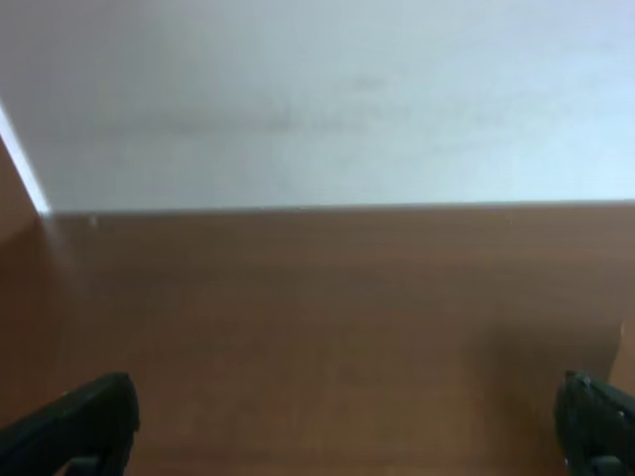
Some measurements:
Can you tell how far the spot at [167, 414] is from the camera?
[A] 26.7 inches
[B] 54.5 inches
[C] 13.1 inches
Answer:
C
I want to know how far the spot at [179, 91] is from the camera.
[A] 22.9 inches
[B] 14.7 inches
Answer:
A
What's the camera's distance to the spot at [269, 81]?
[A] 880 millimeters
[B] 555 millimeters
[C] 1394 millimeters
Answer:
B
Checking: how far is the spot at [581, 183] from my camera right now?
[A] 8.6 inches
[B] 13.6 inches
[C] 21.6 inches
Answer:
C
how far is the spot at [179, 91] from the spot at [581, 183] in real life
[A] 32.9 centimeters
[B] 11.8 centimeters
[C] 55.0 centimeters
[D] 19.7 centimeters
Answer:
C
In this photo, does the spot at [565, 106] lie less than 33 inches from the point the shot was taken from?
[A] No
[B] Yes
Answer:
B
